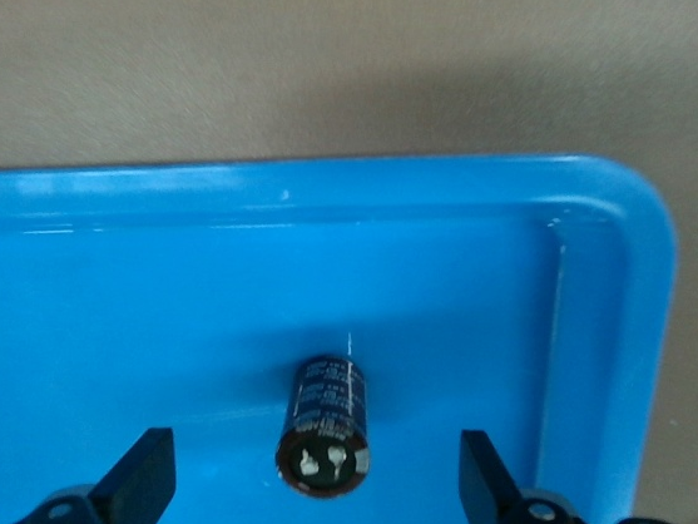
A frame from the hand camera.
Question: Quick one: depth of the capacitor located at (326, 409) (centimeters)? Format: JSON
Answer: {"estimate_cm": 16}

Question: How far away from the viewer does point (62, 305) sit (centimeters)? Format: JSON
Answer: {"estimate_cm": 19}

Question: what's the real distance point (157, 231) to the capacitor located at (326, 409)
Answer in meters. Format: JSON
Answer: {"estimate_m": 0.09}

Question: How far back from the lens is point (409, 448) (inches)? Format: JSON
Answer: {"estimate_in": 8}

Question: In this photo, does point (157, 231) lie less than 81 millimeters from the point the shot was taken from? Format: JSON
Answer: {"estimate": false}

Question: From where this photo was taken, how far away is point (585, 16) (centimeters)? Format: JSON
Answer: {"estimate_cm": 16}

